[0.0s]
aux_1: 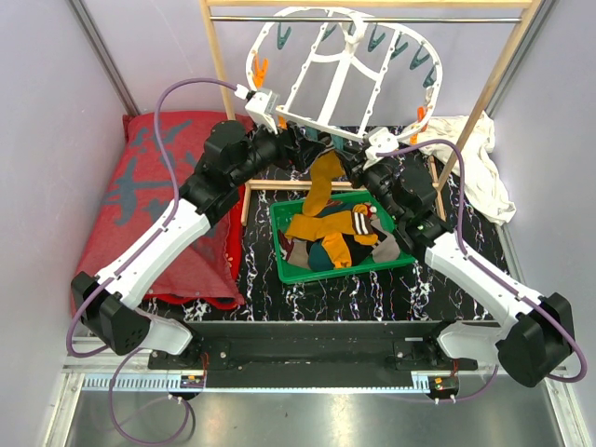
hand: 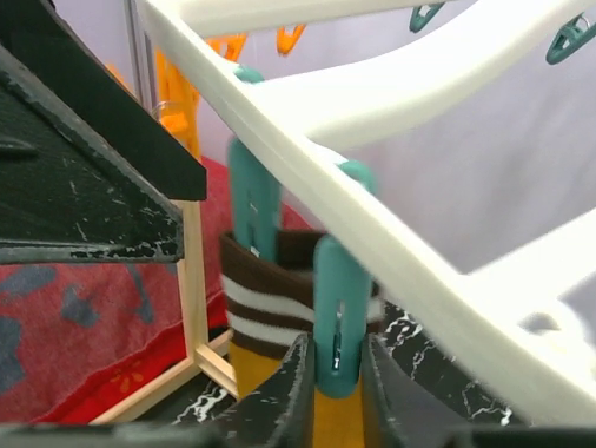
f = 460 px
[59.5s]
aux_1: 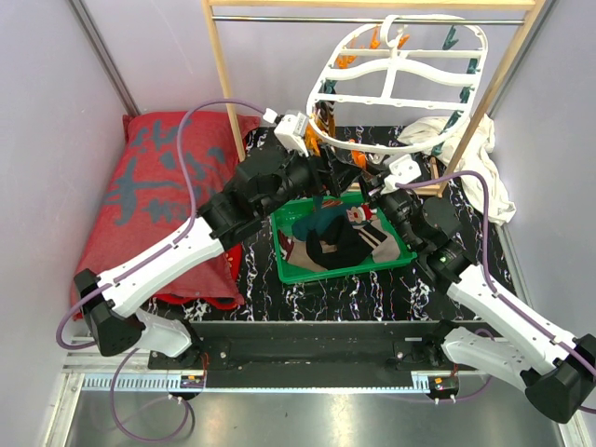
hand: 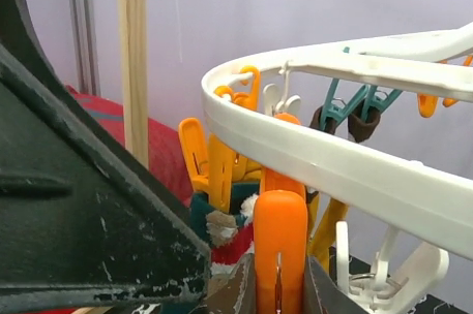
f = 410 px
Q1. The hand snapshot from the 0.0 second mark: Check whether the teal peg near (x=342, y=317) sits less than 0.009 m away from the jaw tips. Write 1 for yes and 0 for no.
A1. 0

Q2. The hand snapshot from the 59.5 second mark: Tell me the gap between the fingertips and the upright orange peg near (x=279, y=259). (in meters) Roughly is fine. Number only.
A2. 0.03

